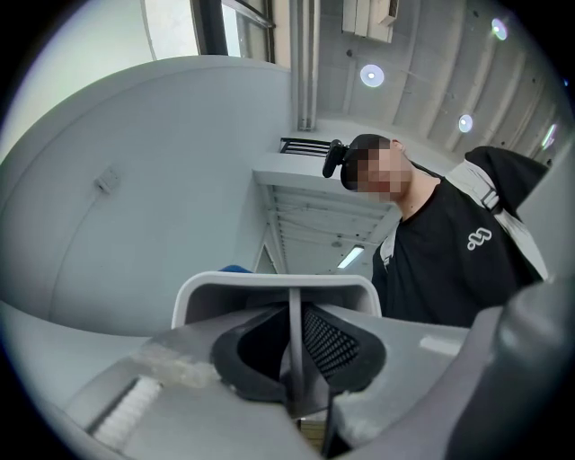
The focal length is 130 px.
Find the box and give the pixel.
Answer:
[293,329]

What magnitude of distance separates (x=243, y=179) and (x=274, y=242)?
6.214 feet

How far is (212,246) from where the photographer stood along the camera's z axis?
1.009 m

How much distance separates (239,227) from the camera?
1.412 metres

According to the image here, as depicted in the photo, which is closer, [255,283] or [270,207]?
[255,283]

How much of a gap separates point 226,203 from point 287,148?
163.2cm

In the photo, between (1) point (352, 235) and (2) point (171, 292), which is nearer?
(2) point (171, 292)

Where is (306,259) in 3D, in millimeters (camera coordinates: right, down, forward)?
(427, 728, 3876)

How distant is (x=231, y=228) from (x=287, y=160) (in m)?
1.062

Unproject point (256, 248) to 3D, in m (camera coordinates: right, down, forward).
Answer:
(-0.541, 0.218, 2.016)

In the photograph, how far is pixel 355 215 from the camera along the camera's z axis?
6.759 ft

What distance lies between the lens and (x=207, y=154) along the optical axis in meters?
0.744

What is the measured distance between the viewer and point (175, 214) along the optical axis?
0.623 metres

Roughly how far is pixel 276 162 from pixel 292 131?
194.1 centimetres

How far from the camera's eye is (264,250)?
2.991m

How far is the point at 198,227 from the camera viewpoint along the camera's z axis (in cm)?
82.0

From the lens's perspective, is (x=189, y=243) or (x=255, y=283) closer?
(x=255, y=283)

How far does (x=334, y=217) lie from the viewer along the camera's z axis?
2.213m
